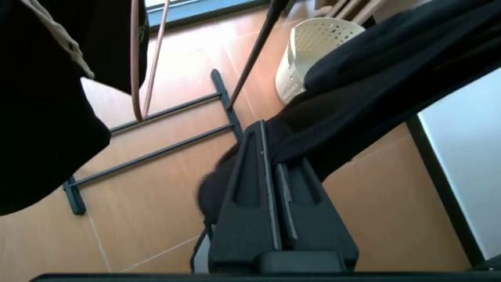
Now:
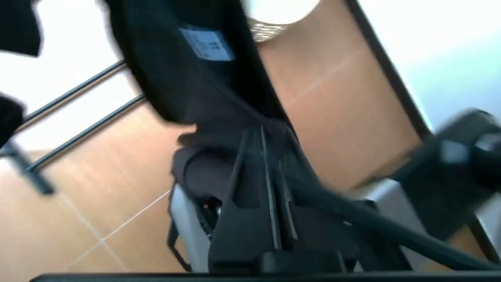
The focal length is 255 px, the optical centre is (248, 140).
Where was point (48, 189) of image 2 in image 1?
[81, 209]
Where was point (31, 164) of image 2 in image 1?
[75, 181]
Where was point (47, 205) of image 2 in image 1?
[74, 225]
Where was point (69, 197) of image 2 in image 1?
[95, 222]
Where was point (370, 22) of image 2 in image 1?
[416, 116]
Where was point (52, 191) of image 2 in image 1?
[83, 212]
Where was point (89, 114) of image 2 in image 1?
[140, 147]
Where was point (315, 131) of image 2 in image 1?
[348, 210]
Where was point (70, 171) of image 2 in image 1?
[106, 196]
